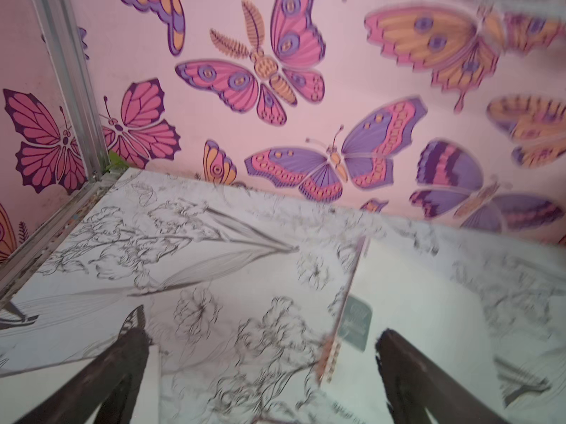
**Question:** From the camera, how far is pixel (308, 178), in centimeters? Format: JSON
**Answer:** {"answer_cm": 50.0}

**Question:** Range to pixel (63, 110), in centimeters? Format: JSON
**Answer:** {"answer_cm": 36.2}

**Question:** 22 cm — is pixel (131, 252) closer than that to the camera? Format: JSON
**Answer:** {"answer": false}

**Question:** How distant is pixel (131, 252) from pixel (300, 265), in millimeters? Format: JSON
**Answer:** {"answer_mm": 237}

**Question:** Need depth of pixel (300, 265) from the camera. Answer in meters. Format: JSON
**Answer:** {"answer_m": 0.357}

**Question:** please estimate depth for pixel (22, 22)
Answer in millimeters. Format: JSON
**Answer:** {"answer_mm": 283}

